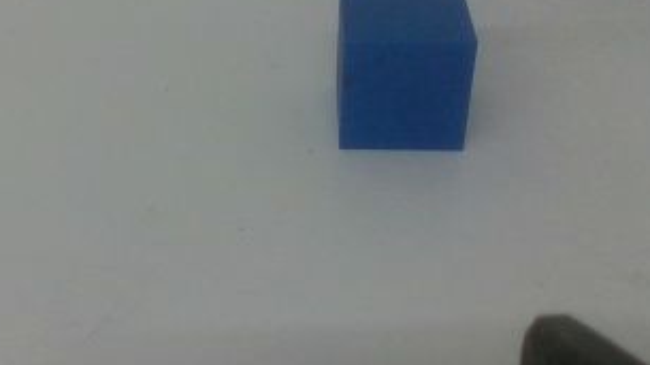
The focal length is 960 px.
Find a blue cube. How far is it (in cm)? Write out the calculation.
Pixel: (405, 67)
Endpoints: (337, 67), (474, 67)
Span in pixels = 474 - 337 = 137 px
Actual span ≈ 4.9 cm
Distance from the camera = focal length * actual span / span in pixels = 960 * 4.9 / 137 = 34.3 cm
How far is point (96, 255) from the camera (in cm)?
33.6
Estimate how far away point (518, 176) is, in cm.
36.5
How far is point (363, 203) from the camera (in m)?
0.354
